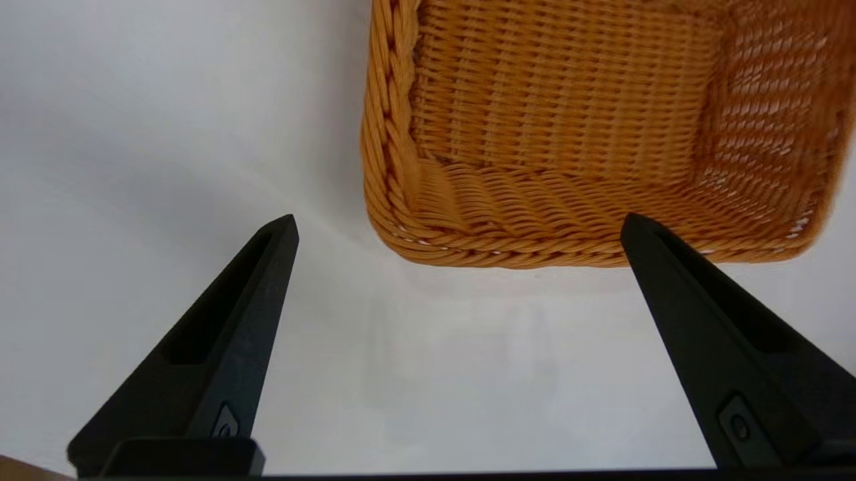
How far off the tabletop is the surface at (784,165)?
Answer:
approximately 2.8 inches
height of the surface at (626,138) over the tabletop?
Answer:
approximately 0.8 inches
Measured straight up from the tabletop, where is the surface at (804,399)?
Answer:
approximately 8.8 inches
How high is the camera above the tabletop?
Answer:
approximately 10.2 inches
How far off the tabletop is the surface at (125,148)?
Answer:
approximately 0.0 inches
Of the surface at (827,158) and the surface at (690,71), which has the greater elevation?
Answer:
the surface at (827,158)
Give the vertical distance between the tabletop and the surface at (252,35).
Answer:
approximately 0.0 inches
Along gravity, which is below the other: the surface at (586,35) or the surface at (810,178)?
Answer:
the surface at (586,35)
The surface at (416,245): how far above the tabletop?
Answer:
approximately 3.6 inches
